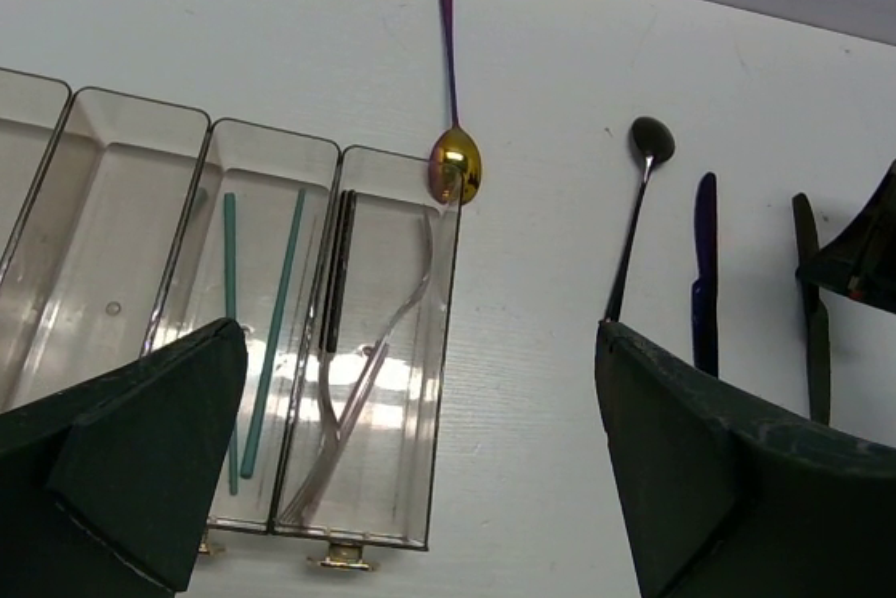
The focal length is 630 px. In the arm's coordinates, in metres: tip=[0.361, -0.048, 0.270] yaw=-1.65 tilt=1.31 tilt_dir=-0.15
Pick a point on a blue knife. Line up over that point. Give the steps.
Blue knife: at (706, 218)
Spot straight below the gripper: (325, 458)
Offset right in the picture ≈ 0.287 m
Offset up in the picture ≈ 0.191 m
Picture right, in the arm's axes = (cos(yaw), sin(yaw)) = (cos(-1.65), sin(-1.65)) = (-0.079, -0.997)
Picture up, in the arm's axes = (-sin(yaw), cos(yaw)) = (0.997, -0.079)
Move = offset right × picture right + offset up × picture up = 0.287 × (-0.079, -0.997) + 0.191 × (0.997, -0.079) = (0.168, -0.301) m
Target = tip + move = (0.361, -0.048) + (0.168, -0.301) = (0.529, -0.349) m
Distance to move = √(0.168² + (-0.301)²) = 0.345 m
Lined up before moving (within 0.02 m)? 0.345 ≥ 0.02, so no
